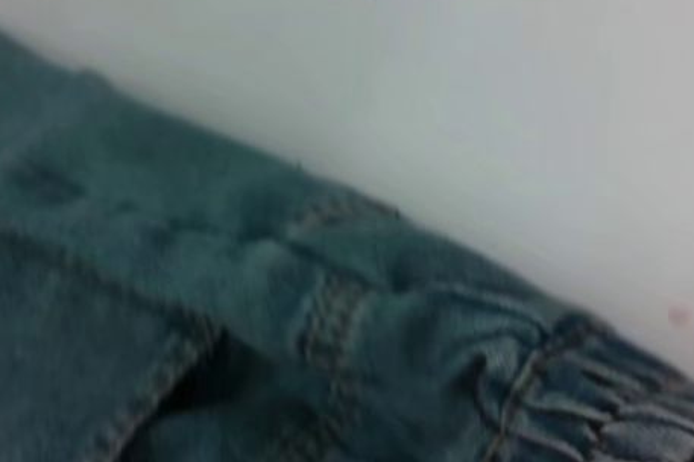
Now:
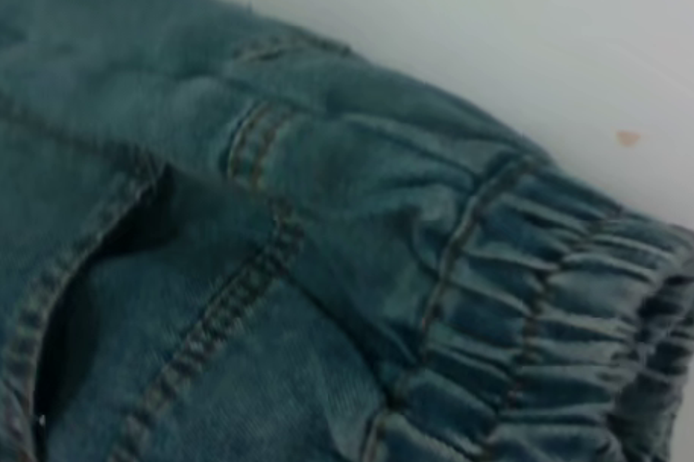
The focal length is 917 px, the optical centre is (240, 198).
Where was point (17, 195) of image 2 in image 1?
[70, 348]
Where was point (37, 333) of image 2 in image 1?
out of view
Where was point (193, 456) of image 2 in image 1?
out of view
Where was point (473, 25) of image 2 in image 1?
[519, 179]
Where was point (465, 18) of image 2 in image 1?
[512, 172]
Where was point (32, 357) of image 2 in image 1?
out of view
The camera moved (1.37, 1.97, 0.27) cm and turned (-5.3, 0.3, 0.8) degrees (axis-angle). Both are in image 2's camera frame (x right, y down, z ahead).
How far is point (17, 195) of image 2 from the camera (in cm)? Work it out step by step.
Match in image 1: (70, 348)
Lens distortion: small
With the camera's turn undone = (70, 348) rotated by (5.3, -0.3, -0.8) degrees = (68, 264)
Disparity in y = 264 - 195 = 69 px
Pixels from centre = 264 - 198 = 66 px
Depth = (focal length * move down - pixels from centre * move ahead) / disparity = (917 * 1.97 - 66 * 0.27) / 69 = (1806.49 - 17.82) / 69 = 1788.67 / 69 = 25.9 cm
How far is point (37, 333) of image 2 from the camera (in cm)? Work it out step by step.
Match in image 1: out of view, so can't triangulate
Depth ~ 23.4 cm
